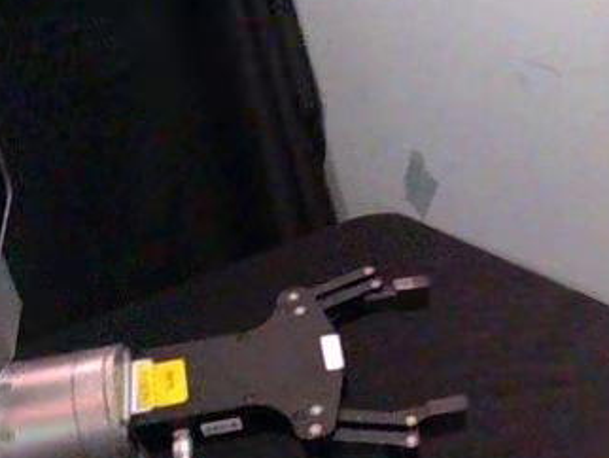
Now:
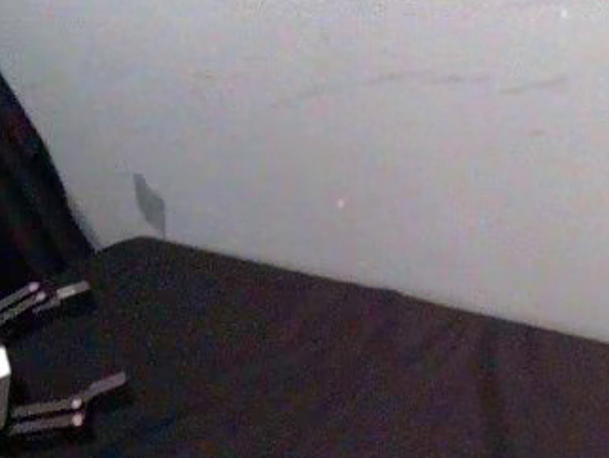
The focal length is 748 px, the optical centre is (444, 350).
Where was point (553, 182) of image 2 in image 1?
out of view
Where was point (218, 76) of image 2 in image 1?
[556, 70]
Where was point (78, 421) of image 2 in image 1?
[412, 442]
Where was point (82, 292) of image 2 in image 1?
[419, 288]
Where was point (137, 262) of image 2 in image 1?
[395, 243]
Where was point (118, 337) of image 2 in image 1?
[379, 322]
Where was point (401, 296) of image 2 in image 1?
out of view
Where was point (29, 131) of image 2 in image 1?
[310, 91]
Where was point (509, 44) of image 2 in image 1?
out of view
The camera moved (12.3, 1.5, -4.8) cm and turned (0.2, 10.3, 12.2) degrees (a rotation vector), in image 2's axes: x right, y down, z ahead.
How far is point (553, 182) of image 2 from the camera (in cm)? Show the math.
Match in image 1: out of view, so can't triangulate
Estimated depth ≈ 45.5 cm
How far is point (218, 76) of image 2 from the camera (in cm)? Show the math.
Match in image 1: (556, 70)
Lens distortion: small
With the camera's turn undone = (556, 70) rotated by (-0.2, -10.3, -12.2) degrees = (361, 71)
Shift in x = 361 − 218 = 143 px
Pixels from centre = 361 − 444 = -83 px
Depth = (focal length × move right − pixels from centre × move ahead) / shift = (748 × 12.3 − (-83) × (-4.8)) / 143 = (9200.4 − 398.4) / 143 = 8802 / 143 = 61.6 cm
